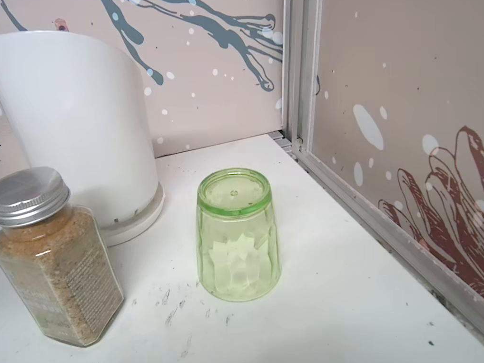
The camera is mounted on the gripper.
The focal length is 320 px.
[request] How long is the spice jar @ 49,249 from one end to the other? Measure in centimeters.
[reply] 11.8
